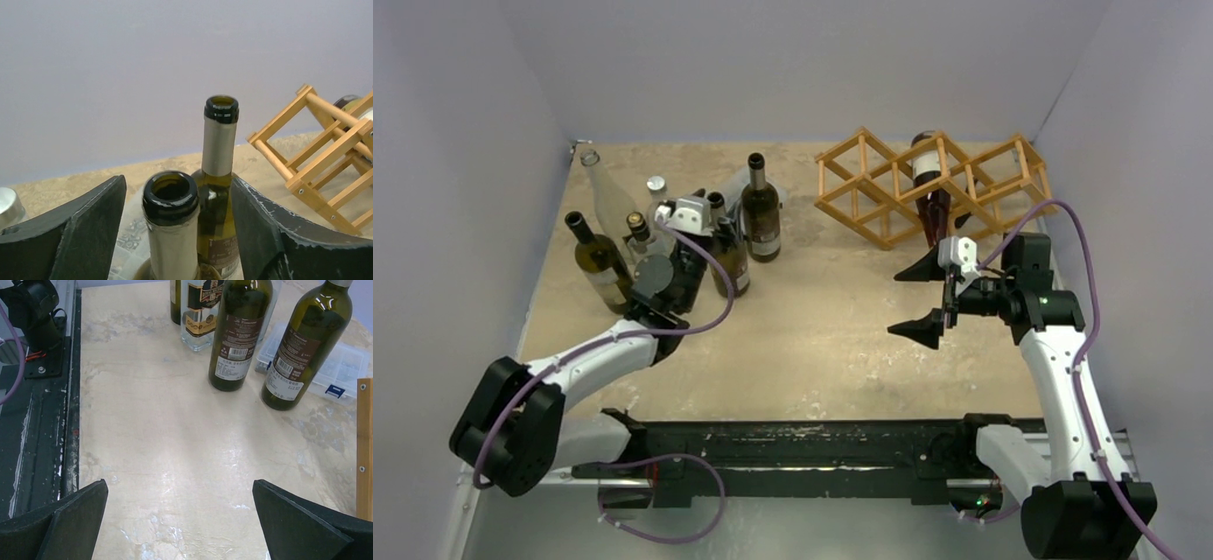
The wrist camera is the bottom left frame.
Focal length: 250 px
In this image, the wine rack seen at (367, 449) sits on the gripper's right.
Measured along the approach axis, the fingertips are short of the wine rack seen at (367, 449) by 12.0 centimeters.
